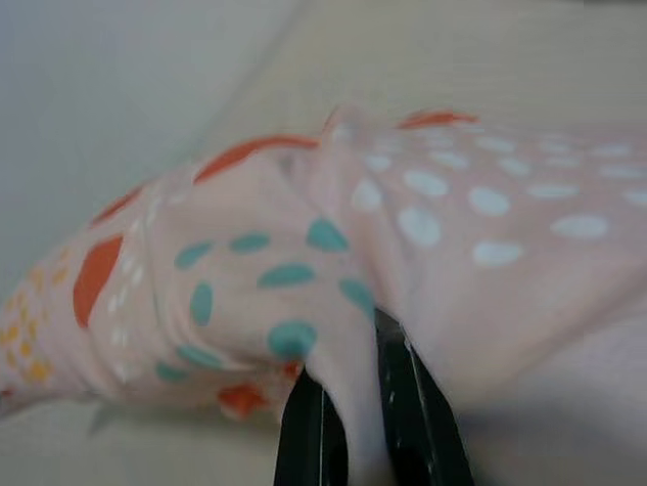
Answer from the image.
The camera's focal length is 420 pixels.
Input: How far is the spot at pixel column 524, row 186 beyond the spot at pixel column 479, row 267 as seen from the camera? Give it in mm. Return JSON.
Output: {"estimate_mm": 20}
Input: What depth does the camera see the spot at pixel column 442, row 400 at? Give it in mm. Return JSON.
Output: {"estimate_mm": 72}
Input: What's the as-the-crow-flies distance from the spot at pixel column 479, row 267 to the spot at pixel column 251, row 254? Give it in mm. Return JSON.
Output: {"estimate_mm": 60}
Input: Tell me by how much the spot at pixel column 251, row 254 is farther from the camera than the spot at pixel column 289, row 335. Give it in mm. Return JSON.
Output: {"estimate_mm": 30}
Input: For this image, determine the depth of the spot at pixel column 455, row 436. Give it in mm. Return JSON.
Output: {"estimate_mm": 68}
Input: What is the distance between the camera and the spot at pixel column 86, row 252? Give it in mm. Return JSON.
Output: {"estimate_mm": 195}
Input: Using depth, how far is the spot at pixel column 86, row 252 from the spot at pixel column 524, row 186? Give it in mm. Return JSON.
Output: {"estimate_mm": 186}
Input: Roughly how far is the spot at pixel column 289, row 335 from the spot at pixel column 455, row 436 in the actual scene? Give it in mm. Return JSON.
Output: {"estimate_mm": 32}
